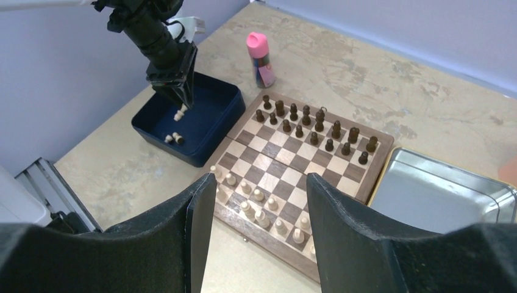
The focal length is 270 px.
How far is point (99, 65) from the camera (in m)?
0.608
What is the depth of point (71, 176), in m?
0.586
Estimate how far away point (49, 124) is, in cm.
59.6
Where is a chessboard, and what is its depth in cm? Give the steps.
Position in the image: (275, 149)
Edges: (251, 240), (328, 111)
Size in pixels = sqrt((328 - 251)^2 + (240 - 111)^2) = 150 px
True size: about 28.7 cm
Distance = focal length * true size / size in pixels = 270 * 28.7 / 150 = 51.7 cm
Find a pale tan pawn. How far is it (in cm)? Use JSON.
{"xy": [263, 220], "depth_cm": 41.2}
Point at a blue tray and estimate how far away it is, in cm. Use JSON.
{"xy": [214, 91], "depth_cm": 62.7}
